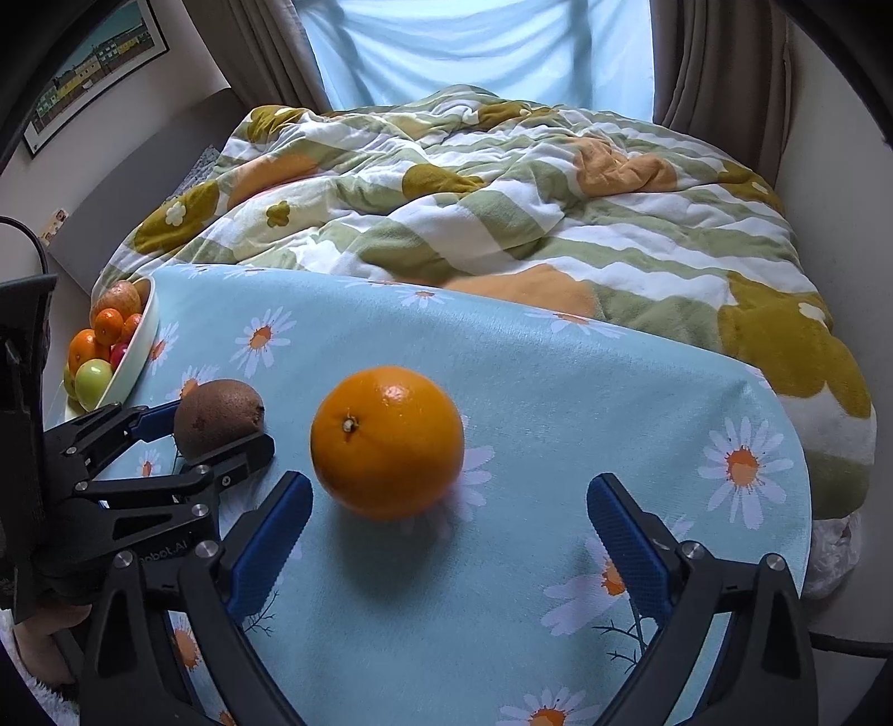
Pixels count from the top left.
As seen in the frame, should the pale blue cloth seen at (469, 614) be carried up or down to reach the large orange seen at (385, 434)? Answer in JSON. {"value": "up"}
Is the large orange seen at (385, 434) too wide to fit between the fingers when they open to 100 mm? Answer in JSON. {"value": false}
